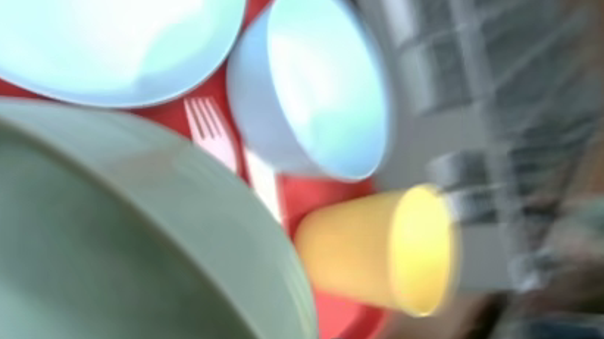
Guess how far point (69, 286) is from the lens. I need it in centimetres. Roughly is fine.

13 cm

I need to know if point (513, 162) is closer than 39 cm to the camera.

no

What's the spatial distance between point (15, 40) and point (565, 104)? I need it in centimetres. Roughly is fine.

64 cm

